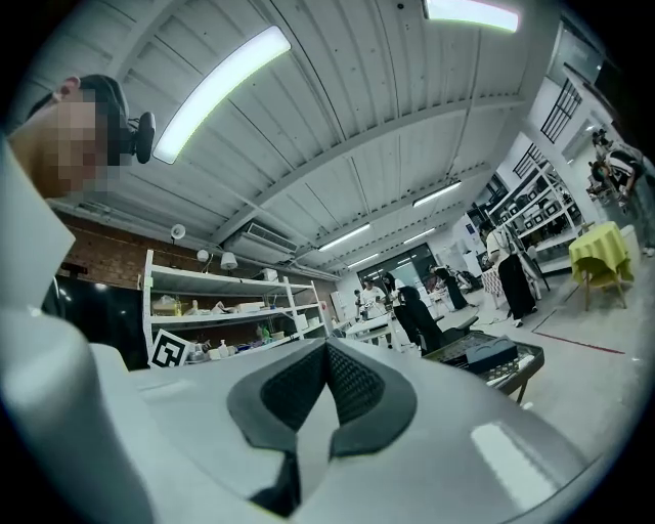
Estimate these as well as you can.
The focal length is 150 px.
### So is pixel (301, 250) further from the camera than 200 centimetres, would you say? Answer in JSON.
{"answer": true}

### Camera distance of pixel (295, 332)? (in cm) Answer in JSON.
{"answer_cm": 238.5}

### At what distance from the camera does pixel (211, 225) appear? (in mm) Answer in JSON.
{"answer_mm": 2000}

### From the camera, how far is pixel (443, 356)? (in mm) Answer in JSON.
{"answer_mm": 769}

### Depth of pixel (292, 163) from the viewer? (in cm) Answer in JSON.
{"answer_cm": 160.9}

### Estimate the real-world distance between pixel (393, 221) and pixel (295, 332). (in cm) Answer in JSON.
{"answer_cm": 361.2}

